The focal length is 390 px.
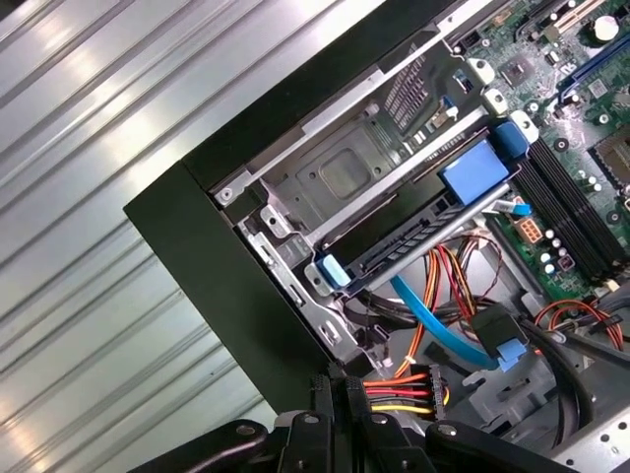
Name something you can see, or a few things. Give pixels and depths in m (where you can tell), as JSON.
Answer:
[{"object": "blue flat cable", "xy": [439, 330]}, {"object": "metal drive cage", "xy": [344, 176], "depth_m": 0.346}, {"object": "disk", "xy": [405, 243], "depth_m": 0.197}]

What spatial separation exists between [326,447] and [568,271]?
0.32 m

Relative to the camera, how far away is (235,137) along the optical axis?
174 millimetres

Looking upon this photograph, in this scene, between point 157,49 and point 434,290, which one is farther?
point 157,49

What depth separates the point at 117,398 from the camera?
0.36 metres

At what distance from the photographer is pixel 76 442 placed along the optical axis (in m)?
0.36

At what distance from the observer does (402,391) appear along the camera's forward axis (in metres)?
0.17

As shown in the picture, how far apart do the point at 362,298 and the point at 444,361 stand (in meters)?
0.12

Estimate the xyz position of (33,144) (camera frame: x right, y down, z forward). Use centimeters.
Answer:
(-25.8, -8.9, 35.3)

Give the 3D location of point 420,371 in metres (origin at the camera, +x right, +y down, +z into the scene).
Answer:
(0.048, 0.059, 0.177)

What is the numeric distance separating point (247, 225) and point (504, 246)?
0.815ft

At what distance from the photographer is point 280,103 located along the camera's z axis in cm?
17.3

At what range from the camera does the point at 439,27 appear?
17.7cm

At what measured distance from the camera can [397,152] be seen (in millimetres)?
342

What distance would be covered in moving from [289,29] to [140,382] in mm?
350

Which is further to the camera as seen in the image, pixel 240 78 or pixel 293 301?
pixel 240 78

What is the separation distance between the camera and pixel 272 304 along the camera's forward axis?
0.18 meters

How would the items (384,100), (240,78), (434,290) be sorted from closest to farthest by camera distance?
1. (434,290)
2. (384,100)
3. (240,78)
